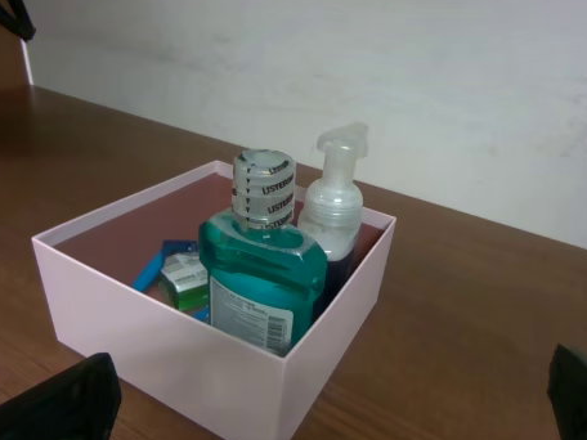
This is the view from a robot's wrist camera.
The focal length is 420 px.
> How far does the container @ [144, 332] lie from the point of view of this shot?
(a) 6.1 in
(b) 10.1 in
(b) 10.1 in
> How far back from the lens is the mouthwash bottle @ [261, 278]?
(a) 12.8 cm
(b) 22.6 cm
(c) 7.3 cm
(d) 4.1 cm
(b) 22.6 cm
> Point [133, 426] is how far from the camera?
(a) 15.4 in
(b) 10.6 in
(b) 10.6 in
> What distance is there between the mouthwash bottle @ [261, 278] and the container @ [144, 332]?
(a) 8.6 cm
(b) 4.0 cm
(a) 8.6 cm
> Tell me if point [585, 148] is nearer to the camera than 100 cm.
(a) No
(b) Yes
(b) Yes
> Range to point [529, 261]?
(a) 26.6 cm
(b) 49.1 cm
(b) 49.1 cm
